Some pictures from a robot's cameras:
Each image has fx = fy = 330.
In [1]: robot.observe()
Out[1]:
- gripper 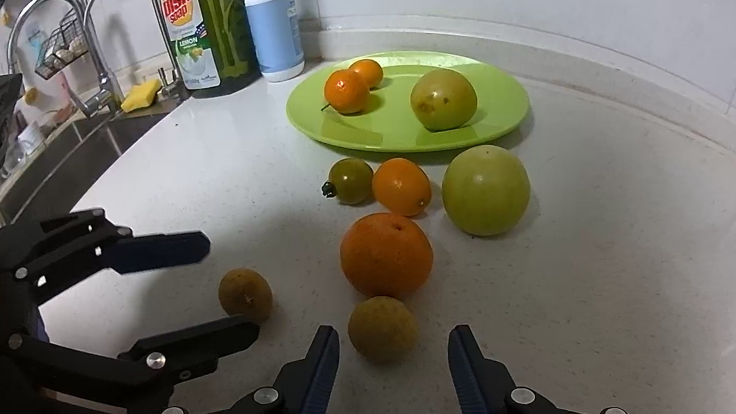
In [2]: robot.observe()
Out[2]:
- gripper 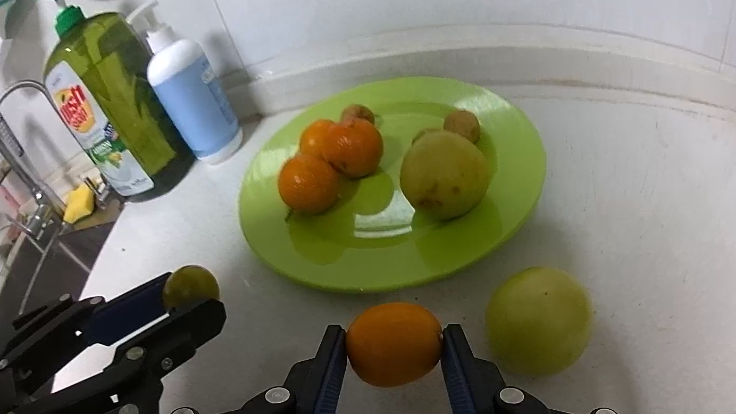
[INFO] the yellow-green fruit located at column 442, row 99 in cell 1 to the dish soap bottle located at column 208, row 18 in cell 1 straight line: 31.0 cm
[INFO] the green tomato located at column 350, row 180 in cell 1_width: 2.8 cm
